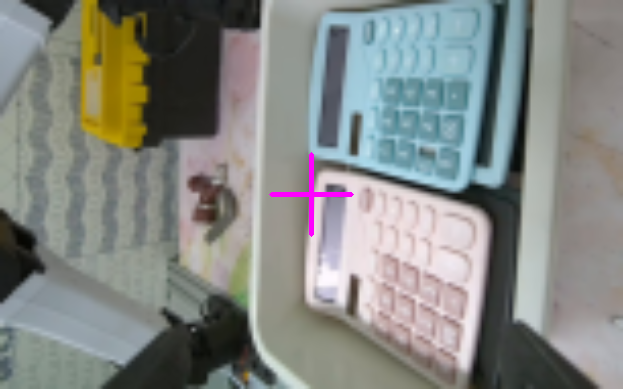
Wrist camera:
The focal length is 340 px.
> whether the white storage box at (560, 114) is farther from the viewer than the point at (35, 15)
No
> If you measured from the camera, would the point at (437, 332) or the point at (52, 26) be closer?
The point at (437, 332)
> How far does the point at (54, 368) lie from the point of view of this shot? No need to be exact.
725 mm
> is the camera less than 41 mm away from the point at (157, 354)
No
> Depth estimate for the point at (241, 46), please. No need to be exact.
562 mm
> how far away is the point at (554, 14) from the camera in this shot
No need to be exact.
124 mm
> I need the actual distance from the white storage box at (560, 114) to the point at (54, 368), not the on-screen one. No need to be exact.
887 mm
